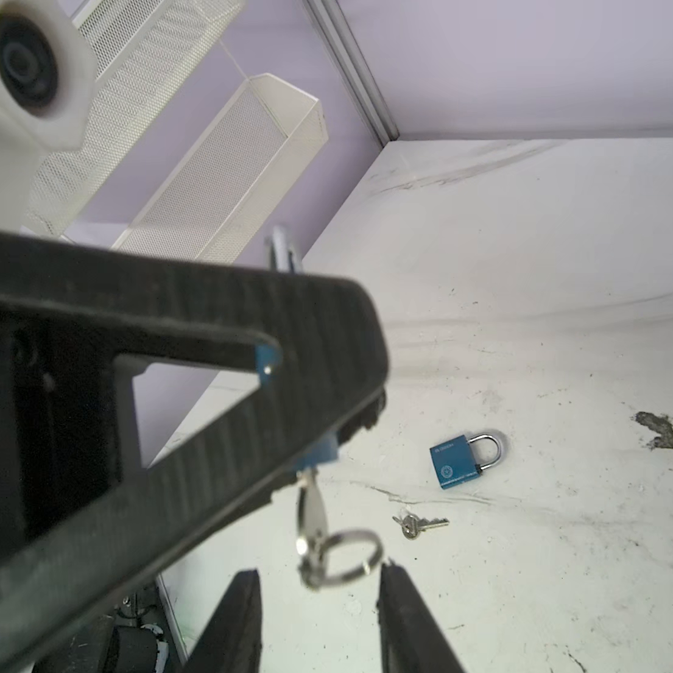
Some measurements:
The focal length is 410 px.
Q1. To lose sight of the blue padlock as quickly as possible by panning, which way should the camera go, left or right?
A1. Left.

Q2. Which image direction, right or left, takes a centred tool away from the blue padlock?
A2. Left.

